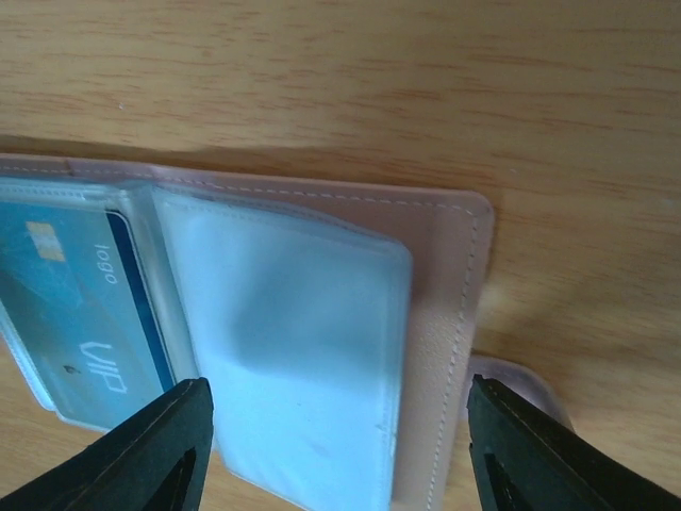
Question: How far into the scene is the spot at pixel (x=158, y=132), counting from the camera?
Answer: Roughly 9.5 cm

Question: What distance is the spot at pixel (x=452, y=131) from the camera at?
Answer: Roughly 7.7 cm

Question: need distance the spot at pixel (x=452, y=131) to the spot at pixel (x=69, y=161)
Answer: Roughly 9.5 cm

